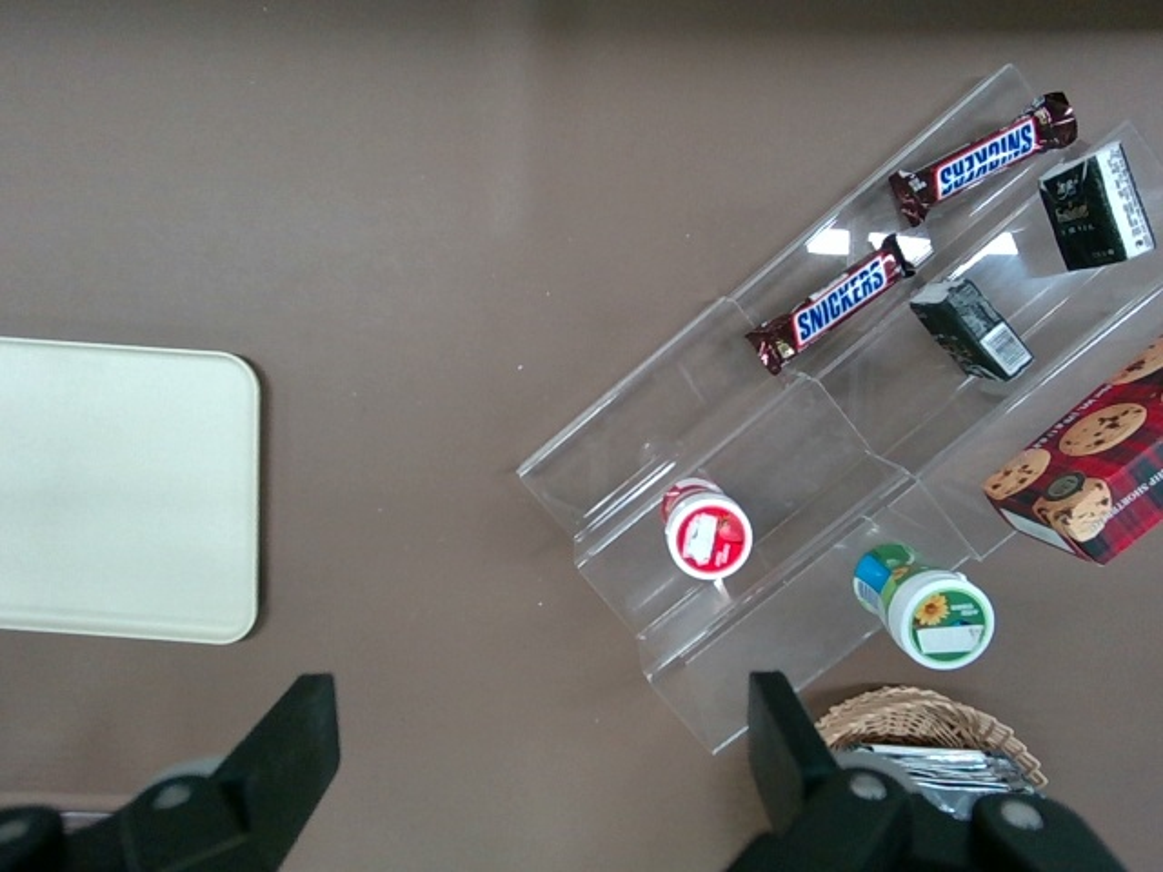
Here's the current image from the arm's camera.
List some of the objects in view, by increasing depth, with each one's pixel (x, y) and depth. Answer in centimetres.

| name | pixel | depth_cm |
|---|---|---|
| green white plastic jar | [938, 618] | 37.8 |
| red white plastic jar | [707, 533] | 41.3 |
| chocolate candy bar | [958, 315] | 48.2 |
| chocolate candy bar | [782, 338] | 52.4 |
| round wicker basket | [914, 716] | 59.3 |

